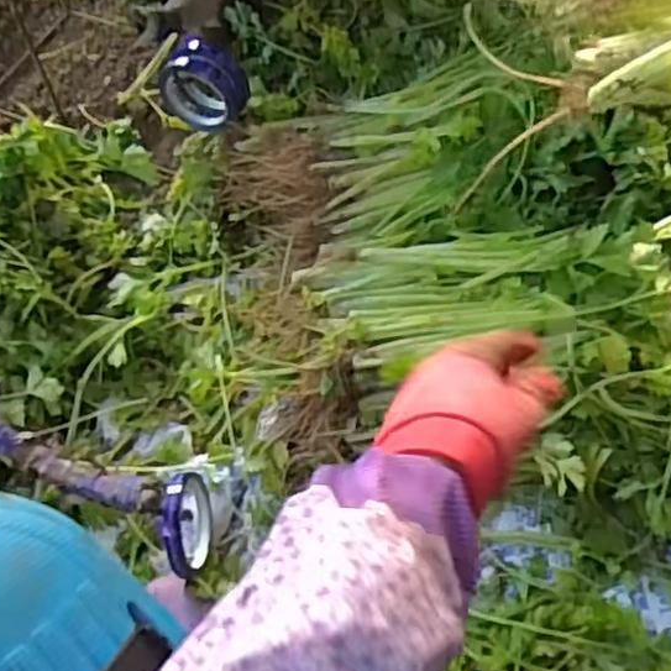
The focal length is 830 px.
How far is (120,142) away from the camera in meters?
1.046

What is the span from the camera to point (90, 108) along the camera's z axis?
3.666 ft

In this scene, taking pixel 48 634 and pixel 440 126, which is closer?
pixel 48 634

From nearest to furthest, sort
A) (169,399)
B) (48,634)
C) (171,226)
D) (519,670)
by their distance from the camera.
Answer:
(48,634), (519,670), (169,399), (171,226)

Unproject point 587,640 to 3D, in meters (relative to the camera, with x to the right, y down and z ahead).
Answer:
(0.213, 0.258, 0.711)

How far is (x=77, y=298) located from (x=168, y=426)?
18.4 centimetres

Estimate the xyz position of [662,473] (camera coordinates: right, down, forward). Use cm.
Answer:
(28.1, 11.8, 71.5)

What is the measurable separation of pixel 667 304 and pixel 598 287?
0.063 meters

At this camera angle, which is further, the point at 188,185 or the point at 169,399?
the point at 188,185

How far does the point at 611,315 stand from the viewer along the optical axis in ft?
2.353

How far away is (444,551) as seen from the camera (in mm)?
365

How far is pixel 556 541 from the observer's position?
0.770 meters

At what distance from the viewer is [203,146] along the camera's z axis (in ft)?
3.449

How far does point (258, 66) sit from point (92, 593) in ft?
2.885

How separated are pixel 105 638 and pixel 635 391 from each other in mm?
516

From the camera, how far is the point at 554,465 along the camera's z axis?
0.734 metres

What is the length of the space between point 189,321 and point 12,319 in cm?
18.3

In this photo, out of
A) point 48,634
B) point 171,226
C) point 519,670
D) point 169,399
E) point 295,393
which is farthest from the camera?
point 171,226

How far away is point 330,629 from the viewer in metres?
0.314

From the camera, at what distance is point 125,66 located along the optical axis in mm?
1149

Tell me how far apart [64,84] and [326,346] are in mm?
644

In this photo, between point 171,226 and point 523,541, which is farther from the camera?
point 171,226

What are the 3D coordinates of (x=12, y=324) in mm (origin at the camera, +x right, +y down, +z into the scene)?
(-335, -12, 856)
